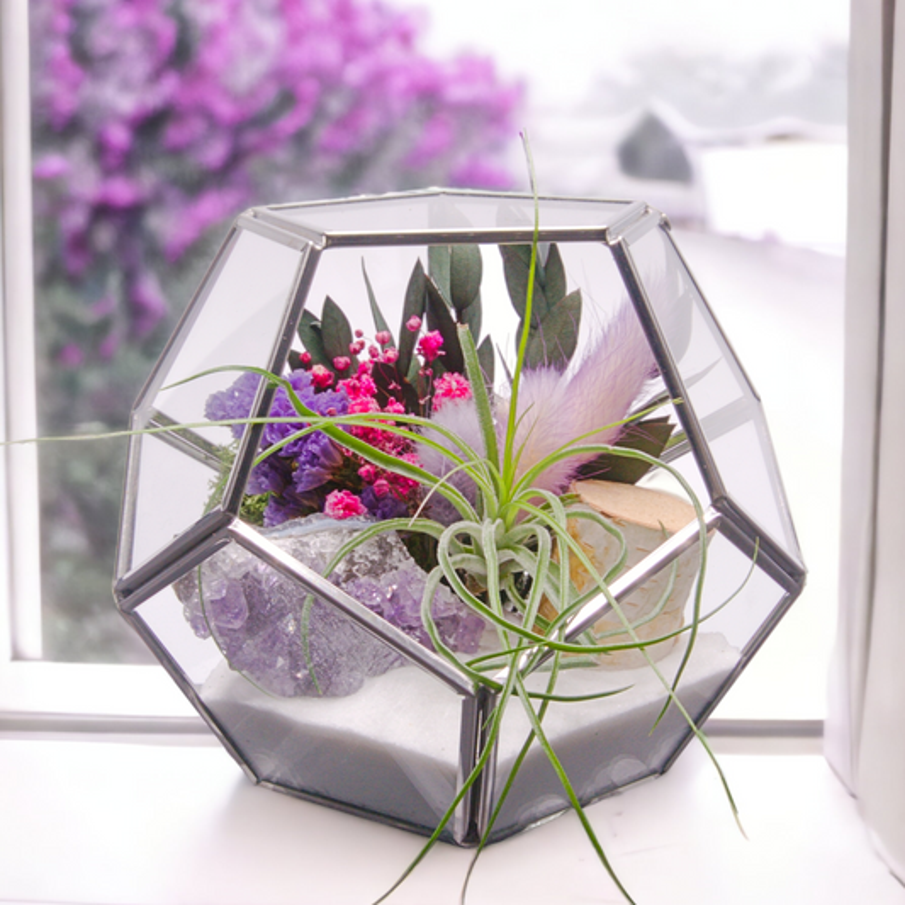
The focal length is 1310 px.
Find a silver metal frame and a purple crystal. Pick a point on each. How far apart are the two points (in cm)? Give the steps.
Silver metal frame: at (314, 583), depth ≈ 29.8 cm
Purple crystal: at (318, 630), depth ≈ 30.9 cm
Gap across the image ≈ 1.2 cm
Depth gap = 30.9 - 29.8 = 1.1 cm
Total distance = √(gap across the image² + depth gap²) = √(1.2² + 1.1²) = 1.6 cm
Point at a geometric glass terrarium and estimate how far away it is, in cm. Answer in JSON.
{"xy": [360, 623], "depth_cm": 29.7}
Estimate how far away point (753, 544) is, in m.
0.319
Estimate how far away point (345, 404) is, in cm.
33.4
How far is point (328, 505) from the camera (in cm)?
33.1
